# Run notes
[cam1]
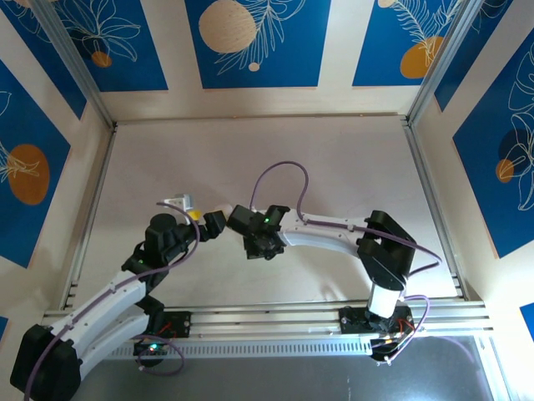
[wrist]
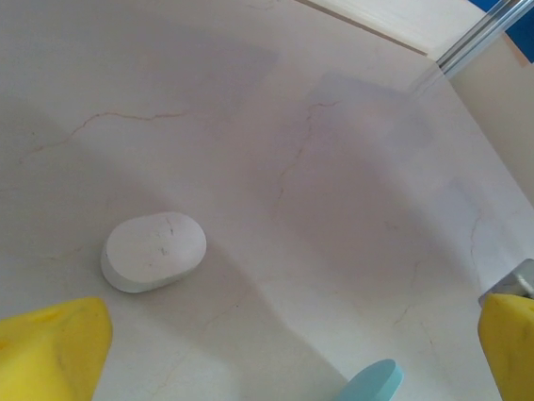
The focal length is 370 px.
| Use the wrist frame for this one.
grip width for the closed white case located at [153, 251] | 42 millimetres |
